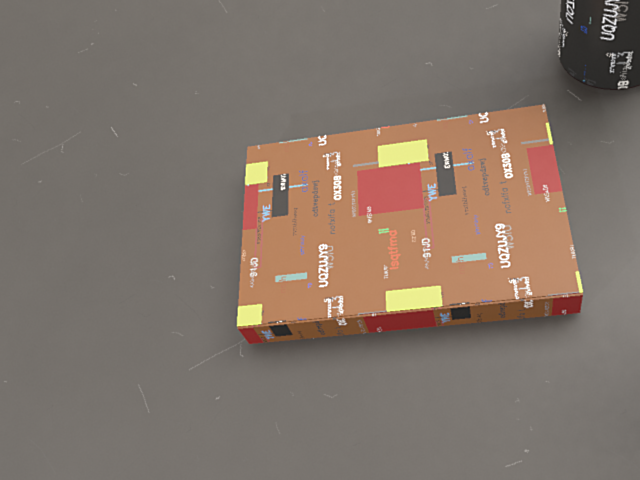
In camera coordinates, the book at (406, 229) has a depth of 0.418 m.
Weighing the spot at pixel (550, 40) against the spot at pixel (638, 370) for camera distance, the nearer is the spot at pixel (638, 370).
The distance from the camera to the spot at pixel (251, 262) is 0.429 m.
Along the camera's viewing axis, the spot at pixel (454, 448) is 0.375 m out.
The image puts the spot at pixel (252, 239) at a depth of 0.437 m.
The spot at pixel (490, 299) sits 0.386 m from the camera.
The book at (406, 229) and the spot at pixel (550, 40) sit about 0.175 m from each other.
